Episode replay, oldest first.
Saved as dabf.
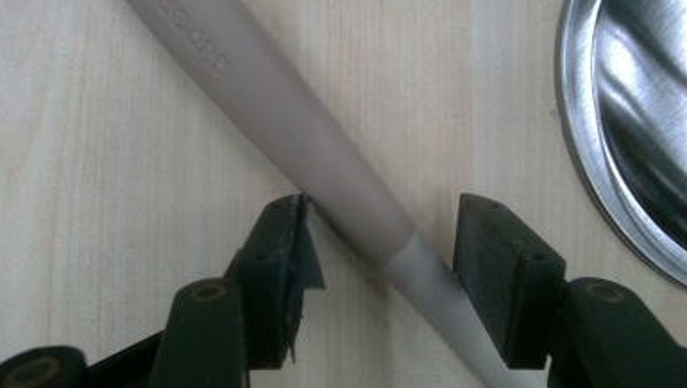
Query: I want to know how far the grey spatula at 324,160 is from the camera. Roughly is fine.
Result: roughly 0.09 m
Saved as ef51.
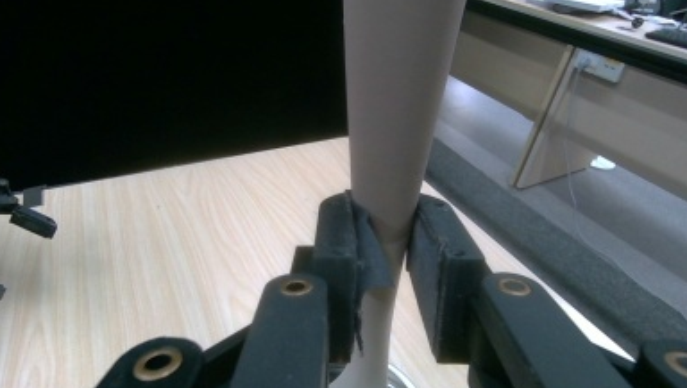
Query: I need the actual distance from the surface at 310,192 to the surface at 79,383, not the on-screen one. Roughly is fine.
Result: roughly 0.36 m
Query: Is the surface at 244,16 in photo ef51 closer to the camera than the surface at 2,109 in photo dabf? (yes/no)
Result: no
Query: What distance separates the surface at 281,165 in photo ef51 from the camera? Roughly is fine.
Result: roughly 0.64 m
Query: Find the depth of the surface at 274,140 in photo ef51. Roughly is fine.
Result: roughly 0.73 m
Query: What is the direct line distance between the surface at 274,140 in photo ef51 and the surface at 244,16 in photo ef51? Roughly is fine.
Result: roughly 0.21 m
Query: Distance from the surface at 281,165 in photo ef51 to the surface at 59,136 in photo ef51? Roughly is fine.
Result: roughly 0.34 m
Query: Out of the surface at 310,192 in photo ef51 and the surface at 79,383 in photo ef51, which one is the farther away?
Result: the surface at 310,192 in photo ef51
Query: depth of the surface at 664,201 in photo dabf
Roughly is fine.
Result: roughly 0.12 m
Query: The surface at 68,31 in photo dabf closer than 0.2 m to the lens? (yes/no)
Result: yes
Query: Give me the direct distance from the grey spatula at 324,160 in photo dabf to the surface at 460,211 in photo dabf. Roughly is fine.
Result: roughly 0.04 m
